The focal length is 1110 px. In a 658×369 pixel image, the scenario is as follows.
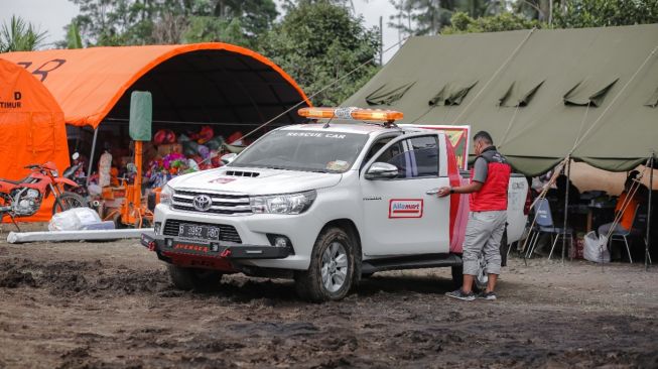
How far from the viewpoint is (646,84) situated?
58.9 ft

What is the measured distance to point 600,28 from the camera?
19.9 m

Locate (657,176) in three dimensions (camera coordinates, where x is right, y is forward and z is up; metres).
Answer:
(5.97, 20.27, 0.14)

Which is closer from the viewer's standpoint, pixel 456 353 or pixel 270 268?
pixel 456 353

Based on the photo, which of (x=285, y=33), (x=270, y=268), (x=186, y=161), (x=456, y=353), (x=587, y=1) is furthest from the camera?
(x=285, y=33)

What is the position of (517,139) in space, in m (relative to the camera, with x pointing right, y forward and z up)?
(3.10, 18.31, 0.74)

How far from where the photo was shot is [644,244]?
1856cm

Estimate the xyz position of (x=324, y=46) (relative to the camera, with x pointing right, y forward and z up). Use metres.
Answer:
(-0.13, 36.00, 4.44)

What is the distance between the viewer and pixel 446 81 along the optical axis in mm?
20812

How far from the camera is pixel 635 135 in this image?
17000mm

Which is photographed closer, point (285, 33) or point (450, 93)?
point (450, 93)

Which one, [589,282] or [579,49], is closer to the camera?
[589,282]

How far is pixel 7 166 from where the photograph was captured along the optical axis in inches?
810

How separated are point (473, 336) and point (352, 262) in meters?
2.36

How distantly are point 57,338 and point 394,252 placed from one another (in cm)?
441

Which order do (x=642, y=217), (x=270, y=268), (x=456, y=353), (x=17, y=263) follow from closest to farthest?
(x=456, y=353), (x=270, y=268), (x=17, y=263), (x=642, y=217)

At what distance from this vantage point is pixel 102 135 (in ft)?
81.7

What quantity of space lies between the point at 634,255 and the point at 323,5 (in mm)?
20165

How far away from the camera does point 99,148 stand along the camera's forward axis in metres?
24.9

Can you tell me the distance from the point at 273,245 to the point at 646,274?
25.5ft

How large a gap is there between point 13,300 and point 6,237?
26.1 feet

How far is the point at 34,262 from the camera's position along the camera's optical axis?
13883mm

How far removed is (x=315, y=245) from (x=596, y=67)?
974 centimetres
